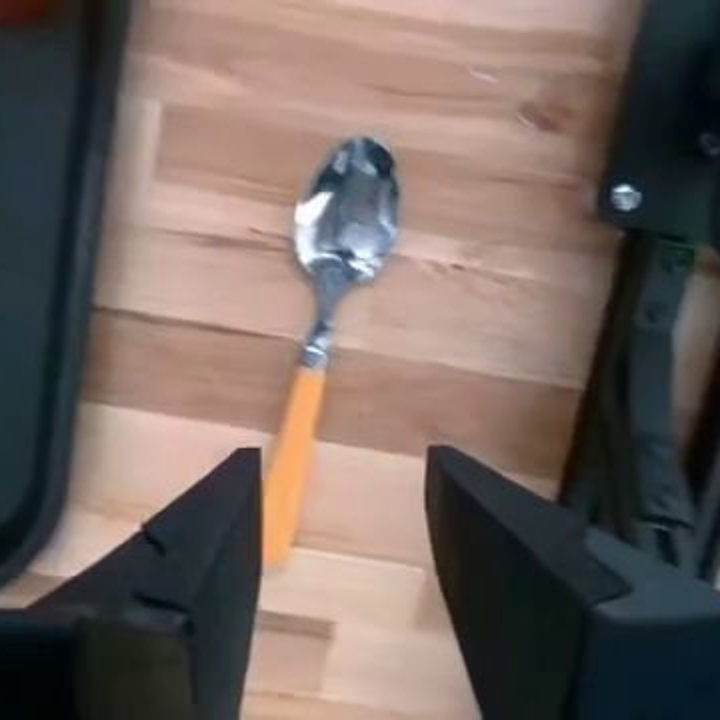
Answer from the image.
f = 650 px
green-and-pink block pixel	Green-and-pink block not visible
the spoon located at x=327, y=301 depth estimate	279 millimetres
